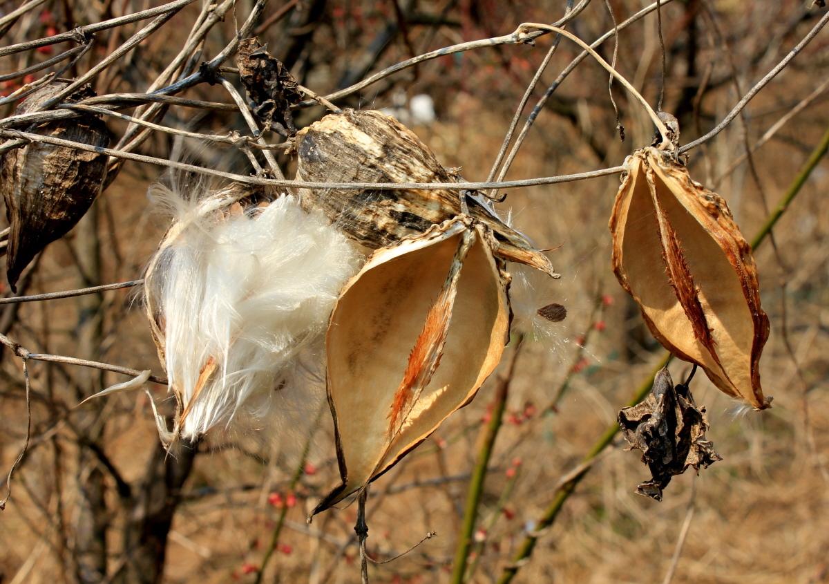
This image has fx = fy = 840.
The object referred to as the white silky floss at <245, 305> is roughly 2.6 inches long.
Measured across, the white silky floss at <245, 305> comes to 1.8 inches.
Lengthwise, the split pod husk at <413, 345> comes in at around 3.2 inches.
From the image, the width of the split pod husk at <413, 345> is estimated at 1.6 inches.
